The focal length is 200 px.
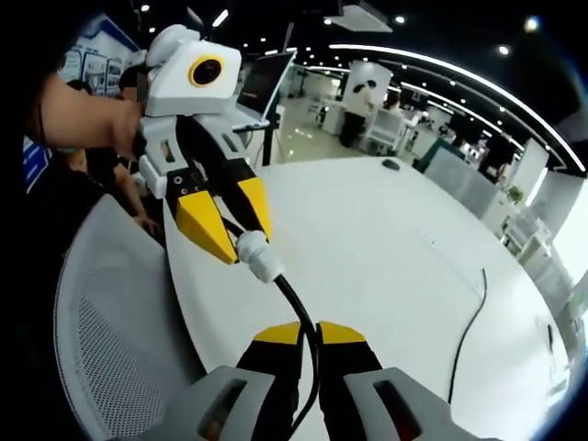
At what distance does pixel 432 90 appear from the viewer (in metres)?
3.782

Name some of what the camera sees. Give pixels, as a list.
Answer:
- cable (296,304)

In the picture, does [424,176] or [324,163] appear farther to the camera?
[424,176]

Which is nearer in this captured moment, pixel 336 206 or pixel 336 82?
pixel 336 206

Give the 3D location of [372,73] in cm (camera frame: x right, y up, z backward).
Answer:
(191.2, 422.8, -382.2)

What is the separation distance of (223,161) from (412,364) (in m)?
0.379

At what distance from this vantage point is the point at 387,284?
0.348 meters

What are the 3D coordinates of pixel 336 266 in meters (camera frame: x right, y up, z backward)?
(0.065, -0.074, -0.362)

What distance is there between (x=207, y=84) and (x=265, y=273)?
0.150 m

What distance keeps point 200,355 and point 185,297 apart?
0.099 meters

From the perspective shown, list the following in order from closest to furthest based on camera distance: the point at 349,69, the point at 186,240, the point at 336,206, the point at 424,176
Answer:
the point at 186,240
the point at 336,206
the point at 424,176
the point at 349,69

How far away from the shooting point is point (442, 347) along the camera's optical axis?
0.802ft

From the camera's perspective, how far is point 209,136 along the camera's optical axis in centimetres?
13.4

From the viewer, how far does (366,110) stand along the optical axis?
2.732 meters

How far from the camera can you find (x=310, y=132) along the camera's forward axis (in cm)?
368.9

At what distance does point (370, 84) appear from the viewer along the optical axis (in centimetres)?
260.2

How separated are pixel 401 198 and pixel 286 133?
130.84 inches

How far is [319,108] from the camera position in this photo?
3802 mm
